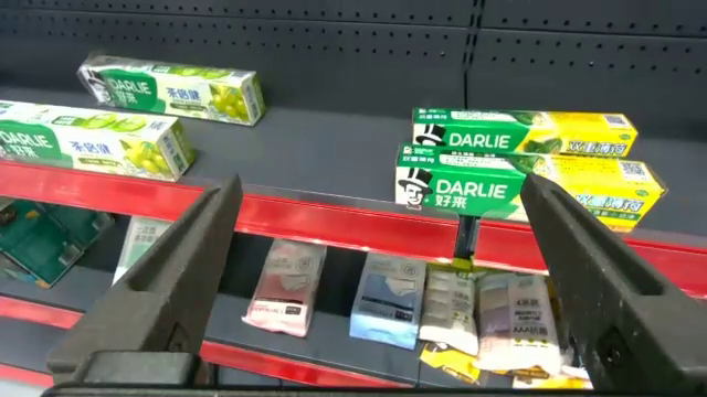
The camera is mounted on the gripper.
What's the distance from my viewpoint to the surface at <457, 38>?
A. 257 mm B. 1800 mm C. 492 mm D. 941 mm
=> C
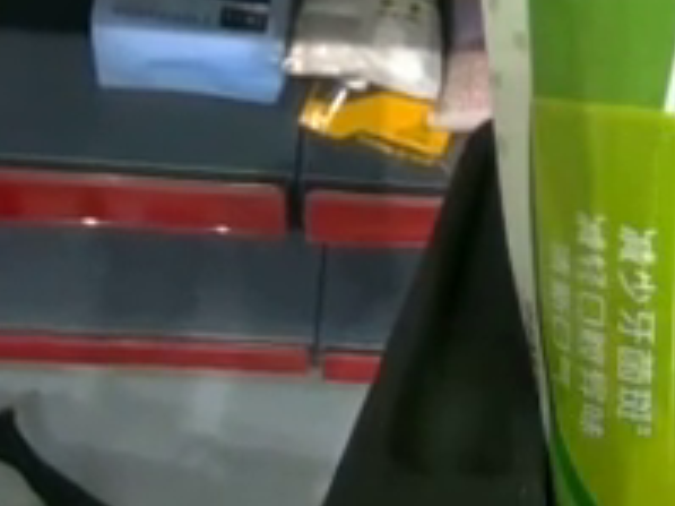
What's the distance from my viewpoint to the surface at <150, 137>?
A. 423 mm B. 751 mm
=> B
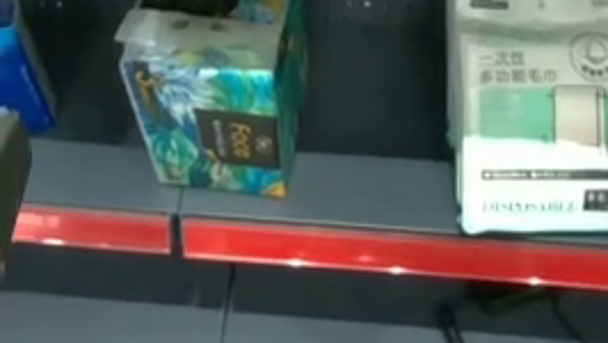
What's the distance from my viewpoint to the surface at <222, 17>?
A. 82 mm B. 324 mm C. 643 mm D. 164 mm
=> C
